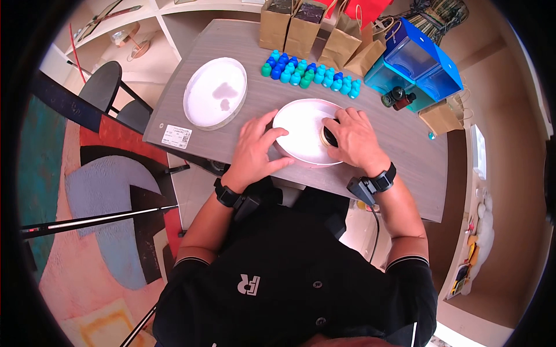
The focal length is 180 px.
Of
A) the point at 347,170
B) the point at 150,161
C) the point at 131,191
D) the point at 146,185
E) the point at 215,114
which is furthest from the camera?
the point at 150,161

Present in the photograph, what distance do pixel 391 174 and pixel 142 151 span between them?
38.71 inches

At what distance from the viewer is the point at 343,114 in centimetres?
34.4

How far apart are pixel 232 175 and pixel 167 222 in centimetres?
72.5

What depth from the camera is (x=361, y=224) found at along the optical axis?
1104mm

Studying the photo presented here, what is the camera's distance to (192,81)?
0.36m

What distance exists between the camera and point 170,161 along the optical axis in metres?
0.95

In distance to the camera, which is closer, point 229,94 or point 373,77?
point 229,94

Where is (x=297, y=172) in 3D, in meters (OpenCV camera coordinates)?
(0.024, -0.018, 0.412)

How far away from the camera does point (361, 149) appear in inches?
12.33

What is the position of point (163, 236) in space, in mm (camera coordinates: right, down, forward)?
(-619, 283, 701)

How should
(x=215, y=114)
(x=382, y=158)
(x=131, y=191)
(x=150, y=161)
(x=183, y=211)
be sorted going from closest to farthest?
(x=382, y=158), (x=215, y=114), (x=131, y=191), (x=150, y=161), (x=183, y=211)

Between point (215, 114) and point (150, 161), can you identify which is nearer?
point (215, 114)

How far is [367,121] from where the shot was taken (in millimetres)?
334

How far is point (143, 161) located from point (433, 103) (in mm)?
1222

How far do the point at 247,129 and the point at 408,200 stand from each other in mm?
363

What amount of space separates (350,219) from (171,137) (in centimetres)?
109.5

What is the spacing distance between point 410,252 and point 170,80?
28.60 inches

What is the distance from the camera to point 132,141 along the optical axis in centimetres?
57.2

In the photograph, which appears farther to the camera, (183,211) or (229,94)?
(183,211)

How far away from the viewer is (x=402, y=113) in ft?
1.57

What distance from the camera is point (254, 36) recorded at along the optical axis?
41.9cm

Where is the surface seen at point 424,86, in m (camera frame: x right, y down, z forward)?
(0.411, -0.280, 0.354)
